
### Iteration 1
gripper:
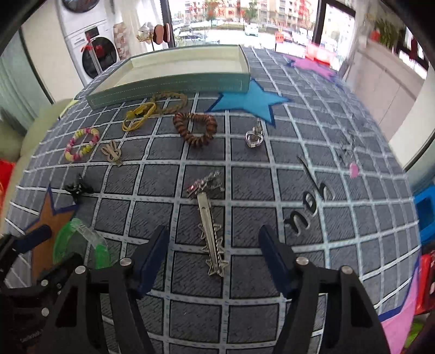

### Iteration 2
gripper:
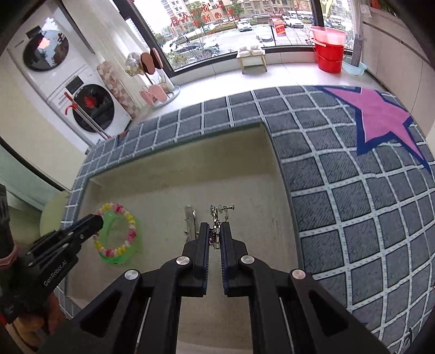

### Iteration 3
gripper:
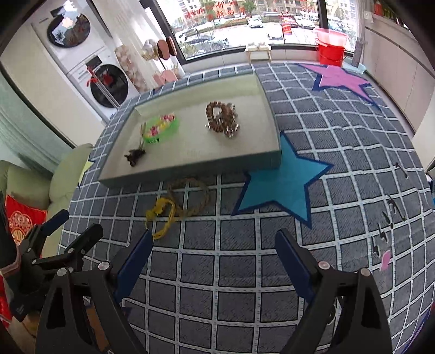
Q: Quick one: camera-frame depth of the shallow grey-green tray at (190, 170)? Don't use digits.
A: Eight inches
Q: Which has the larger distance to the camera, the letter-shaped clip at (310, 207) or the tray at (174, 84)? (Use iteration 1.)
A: The tray
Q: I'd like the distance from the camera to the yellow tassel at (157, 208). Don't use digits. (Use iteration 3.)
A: Eight inches
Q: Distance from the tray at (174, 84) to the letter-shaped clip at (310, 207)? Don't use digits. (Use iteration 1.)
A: Nine inches
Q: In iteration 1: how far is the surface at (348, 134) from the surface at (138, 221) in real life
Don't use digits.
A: Eleven inches
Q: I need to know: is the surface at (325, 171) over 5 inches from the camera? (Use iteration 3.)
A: Yes
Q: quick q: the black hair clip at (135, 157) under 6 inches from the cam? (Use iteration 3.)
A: No
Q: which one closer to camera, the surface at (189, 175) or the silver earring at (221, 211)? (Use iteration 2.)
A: The silver earring at (221, 211)
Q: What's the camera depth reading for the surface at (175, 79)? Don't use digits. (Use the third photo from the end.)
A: Eight inches
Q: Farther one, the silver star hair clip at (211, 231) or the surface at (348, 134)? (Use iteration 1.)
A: The surface at (348, 134)
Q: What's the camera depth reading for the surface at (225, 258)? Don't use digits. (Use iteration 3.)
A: Six inches
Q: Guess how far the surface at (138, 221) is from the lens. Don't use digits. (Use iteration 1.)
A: Five inches
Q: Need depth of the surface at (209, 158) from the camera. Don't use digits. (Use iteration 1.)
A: Six inches
